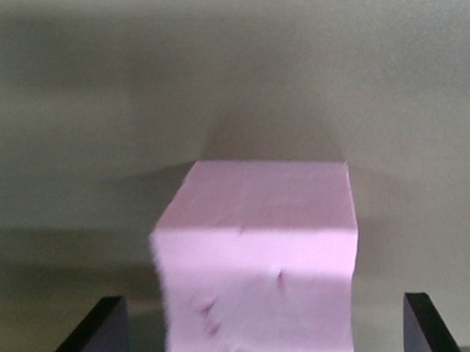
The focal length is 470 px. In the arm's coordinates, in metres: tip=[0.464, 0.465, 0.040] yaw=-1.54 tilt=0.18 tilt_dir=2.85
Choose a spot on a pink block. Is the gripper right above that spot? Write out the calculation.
Pink block: pixel (254, 236)
Going straight down, the gripper lands at: (266, 302)
Offset right in the picture ≈ 0.000 m
Offset up in the picture ≈ 0.037 m
Picture right, in the arm's axes = (cos(yaw), sin(yaw)) = (cos(-1.54), sin(-1.54)) = (0.031, -1.000)
Picture up, in the arm's axes = (-sin(yaw), cos(yaw)) = (1.000, 0.031)
Move = offset right · picture right + offset up · picture up = 0.000 · (0.031, -1.000) + 0.037 · (1.000, 0.031) = (0.037, 0.001) m
Target = tip + move = (0.464, 0.465) + (0.037, 0.001) = (0.501, 0.466) m
Length of the move = √(0.037² + 0.001²) = 0.037 m
Lined up (within 0.02 m)? 0.037 ≥ 0.02, so no
